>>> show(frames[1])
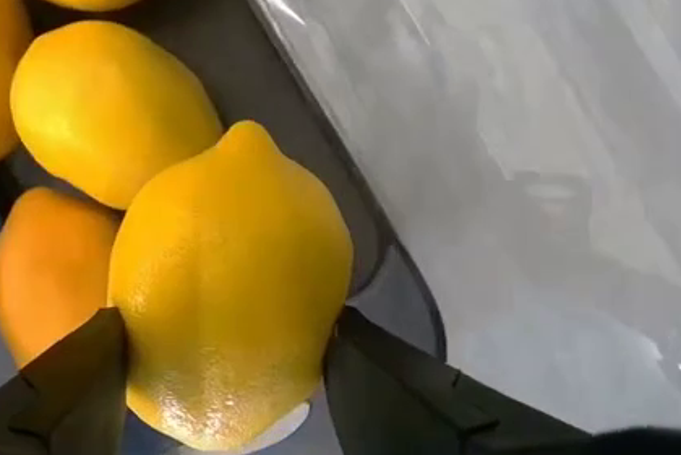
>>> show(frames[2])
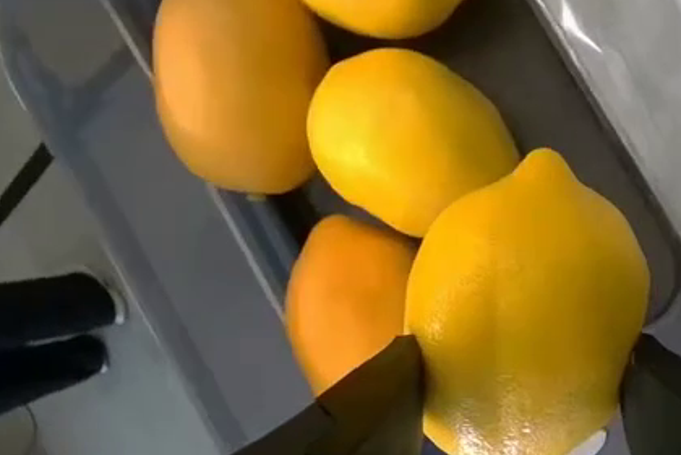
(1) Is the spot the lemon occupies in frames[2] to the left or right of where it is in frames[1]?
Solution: Right
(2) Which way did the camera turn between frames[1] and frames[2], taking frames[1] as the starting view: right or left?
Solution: Left
